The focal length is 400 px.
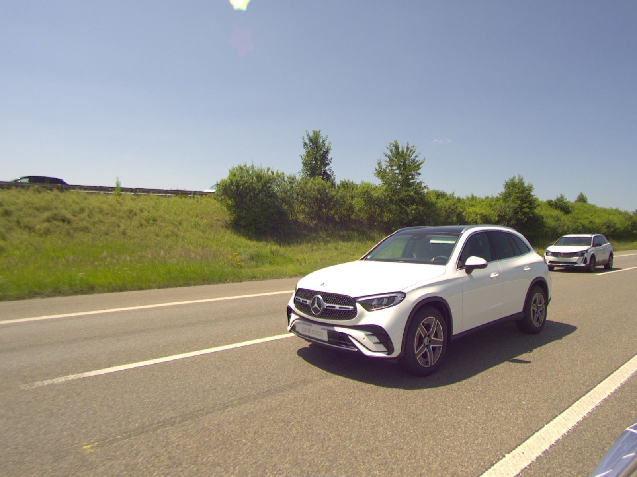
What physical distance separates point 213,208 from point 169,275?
14185 millimetres

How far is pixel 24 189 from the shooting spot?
21.0 metres

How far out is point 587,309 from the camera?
794 cm

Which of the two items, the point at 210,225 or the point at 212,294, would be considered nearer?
the point at 212,294

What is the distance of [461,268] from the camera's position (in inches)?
191

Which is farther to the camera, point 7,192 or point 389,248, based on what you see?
point 7,192

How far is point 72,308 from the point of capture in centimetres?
819

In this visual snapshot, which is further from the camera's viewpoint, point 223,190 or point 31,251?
point 223,190

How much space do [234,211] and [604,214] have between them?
245 ft

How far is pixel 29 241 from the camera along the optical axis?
15799 millimetres

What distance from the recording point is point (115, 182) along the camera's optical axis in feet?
77.5

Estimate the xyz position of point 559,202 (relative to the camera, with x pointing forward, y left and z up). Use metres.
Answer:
(62.00, -38.00, 5.46)

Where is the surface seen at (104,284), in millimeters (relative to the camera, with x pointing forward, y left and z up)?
(10984, 5914, -1219)

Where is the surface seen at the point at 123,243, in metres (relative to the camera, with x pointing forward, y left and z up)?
(16.85, 8.29, -0.21)

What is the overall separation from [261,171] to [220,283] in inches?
543

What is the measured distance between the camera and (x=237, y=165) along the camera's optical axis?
81.5 ft

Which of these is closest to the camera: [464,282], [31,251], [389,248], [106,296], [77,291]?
[464,282]

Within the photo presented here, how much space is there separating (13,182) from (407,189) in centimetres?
2615

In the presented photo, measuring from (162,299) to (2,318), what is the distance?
291cm

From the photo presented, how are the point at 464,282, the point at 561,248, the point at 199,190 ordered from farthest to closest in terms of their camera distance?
the point at 199,190, the point at 561,248, the point at 464,282

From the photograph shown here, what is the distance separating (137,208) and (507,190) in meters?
38.9

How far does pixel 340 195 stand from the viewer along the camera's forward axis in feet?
91.9

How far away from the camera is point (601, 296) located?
376 inches
